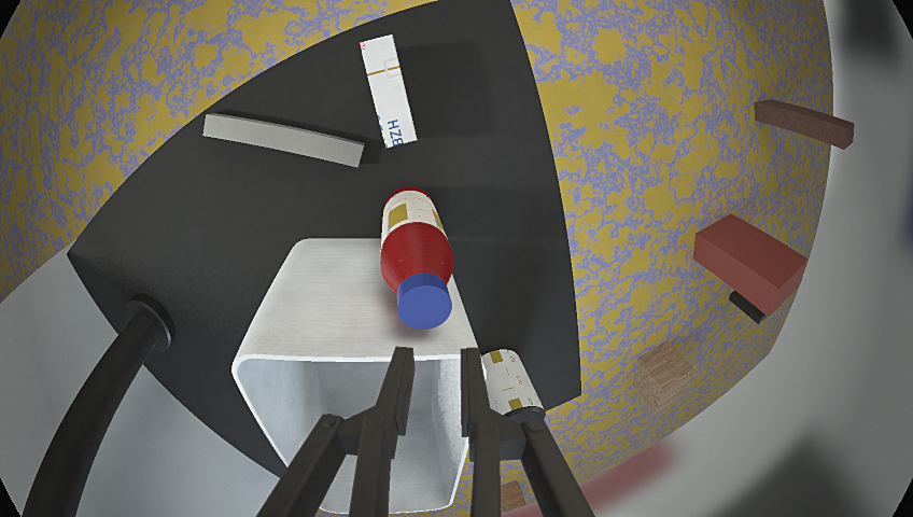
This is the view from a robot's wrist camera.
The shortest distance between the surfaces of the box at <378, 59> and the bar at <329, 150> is 0.8 inches.
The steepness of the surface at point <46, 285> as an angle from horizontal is 90 degrees.
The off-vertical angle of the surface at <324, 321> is 0 degrees.
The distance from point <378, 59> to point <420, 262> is 5.7 inches.
